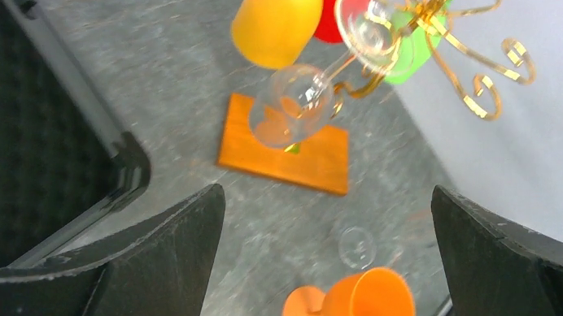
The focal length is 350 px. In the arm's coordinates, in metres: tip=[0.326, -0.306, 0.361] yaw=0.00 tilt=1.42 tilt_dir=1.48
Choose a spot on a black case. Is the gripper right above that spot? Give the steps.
Black case: at (41, 126)
Where the gripper would land: (182, 292)
Error right in the image ≈ -0.153 m
Error up in the image ≈ 0.097 m
Image right, in the arm's axes = (cos(yaw), sin(yaw)) = (cos(0.00), sin(0.00)) = (1.000, 0.000)
Image up, in the arm's axes = (-sin(yaw), cos(yaw)) = (0.000, 1.000)
Move = error right × image right + error up × image up = -0.153 × (1.000, 0.000) + 0.097 × (0.000, 1.000) = (-0.153, 0.097) m
New position = tip + move = (0.326, -0.306) + (-0.153, 0.097) = (0.173, -0.209) m
Length of the move = √((-0.153)² + 0.097²) = 0.181 m
Lined up (within 0.02 m)? 0.181 ≥ 0.02, so no
